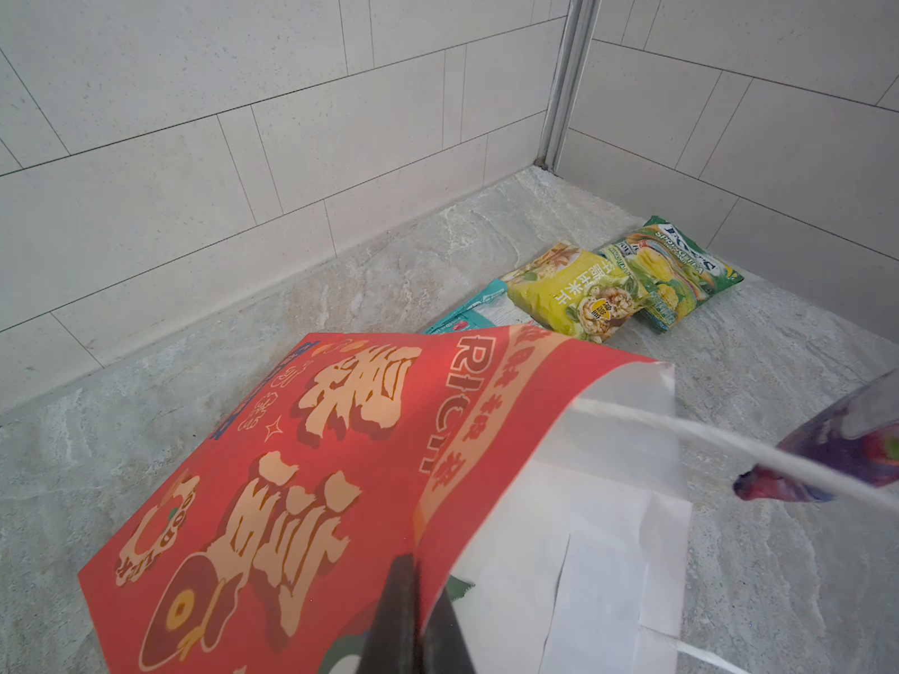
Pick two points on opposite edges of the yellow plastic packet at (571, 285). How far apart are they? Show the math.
Physical size ~ 13.9 cm
Edges: (547, 251), (609, 337)
Size in pixels = sqrt((609 - 547)**2 + (337 - 251)**2) = 106 px
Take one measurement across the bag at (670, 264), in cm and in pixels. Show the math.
Physical size ~ 13.3 cm
Edges: (641, 226), (700, 304)
Size in pixels = sqrt((700 - 641)**2 + (304 - 226)**2) = 98 px
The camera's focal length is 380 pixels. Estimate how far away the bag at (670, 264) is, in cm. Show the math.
Depth = focal length * physical size / size in pixels = 380 * 13.3 / 98 = 51.6 cm
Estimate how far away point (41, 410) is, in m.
0.40
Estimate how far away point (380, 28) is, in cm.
43.1
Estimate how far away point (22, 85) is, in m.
0.31
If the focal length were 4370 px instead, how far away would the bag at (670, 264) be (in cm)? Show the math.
Depth = focal length * physical size / size in pixels = 4370 * 13.3 / 98 = 593.1 cm
